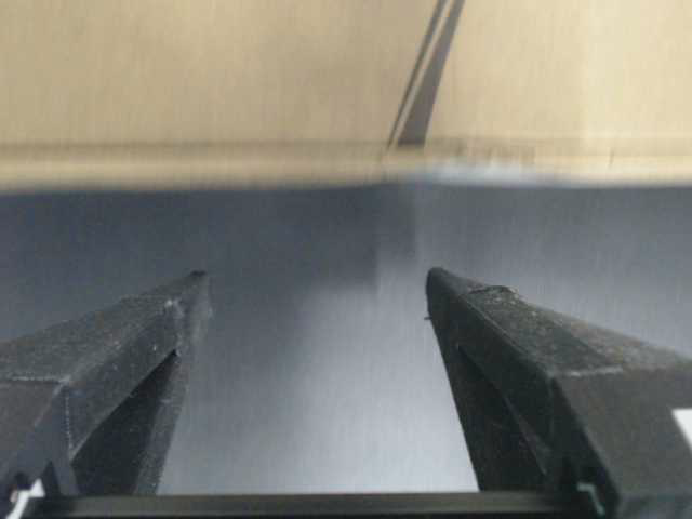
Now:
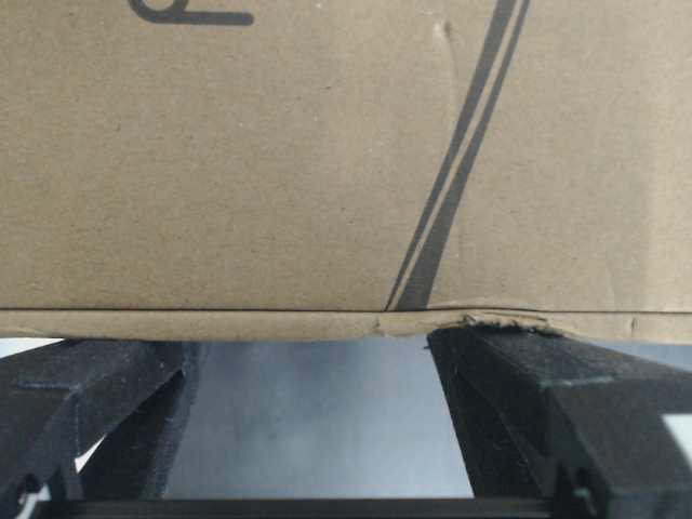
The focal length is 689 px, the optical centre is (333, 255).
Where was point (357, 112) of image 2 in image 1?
out of view
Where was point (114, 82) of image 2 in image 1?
out of view
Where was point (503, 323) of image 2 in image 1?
moved
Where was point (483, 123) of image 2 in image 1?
out of view
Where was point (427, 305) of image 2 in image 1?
moved
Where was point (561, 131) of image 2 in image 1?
out of view
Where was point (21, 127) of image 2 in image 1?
out of view
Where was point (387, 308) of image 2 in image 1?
moved
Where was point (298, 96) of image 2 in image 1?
out of view
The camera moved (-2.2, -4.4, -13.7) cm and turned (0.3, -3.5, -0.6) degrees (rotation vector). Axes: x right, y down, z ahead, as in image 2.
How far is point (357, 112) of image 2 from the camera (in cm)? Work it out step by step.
Same point in image 1: out of view, so can't triangulate
Depth by eye ≈ 11.7 cm
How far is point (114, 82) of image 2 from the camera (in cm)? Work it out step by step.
Same point in image 1: out of view, so can't triangulate
Depth by eye ≈ 11.4 cm
